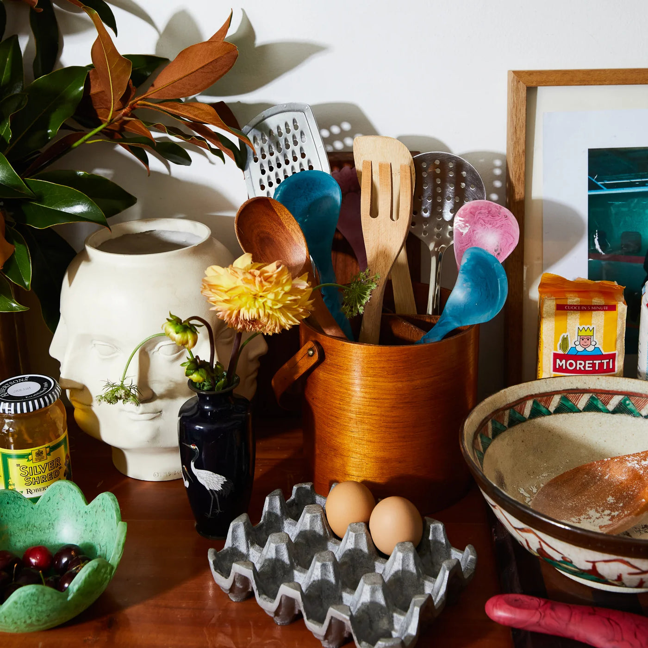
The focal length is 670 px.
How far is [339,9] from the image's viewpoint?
79 centimetres

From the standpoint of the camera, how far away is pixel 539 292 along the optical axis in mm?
780

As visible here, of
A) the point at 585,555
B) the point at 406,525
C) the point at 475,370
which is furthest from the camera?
the point at 475,370

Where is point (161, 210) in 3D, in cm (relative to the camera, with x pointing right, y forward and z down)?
(-22, 90, -15)

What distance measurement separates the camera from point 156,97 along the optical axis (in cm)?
77

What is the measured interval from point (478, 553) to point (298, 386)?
30 cm

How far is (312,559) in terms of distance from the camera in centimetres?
62

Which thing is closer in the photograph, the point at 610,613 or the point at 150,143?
the point at 610,613

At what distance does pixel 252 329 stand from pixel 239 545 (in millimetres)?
219

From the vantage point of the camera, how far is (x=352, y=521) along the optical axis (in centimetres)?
64

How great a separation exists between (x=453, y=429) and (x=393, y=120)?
15.3 inches

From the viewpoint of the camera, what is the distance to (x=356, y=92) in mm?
825

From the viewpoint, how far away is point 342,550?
0.62m

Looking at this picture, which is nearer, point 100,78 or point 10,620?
point 10,620

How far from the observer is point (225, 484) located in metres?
0.68

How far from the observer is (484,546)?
68 centimetres

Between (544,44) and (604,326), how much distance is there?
34 centimetres

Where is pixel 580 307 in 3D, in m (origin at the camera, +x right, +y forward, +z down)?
(0.29, 0.77, -0.02)

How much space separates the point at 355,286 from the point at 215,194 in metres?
0.30

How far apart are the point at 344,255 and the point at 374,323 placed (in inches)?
5.4

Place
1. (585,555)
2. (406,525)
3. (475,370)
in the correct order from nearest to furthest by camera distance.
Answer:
(585,555), (406,525), (475,370)

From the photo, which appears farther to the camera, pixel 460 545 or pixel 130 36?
pixel 130 36

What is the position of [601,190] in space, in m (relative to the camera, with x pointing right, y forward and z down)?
(0.34, 0.82, -0.16)
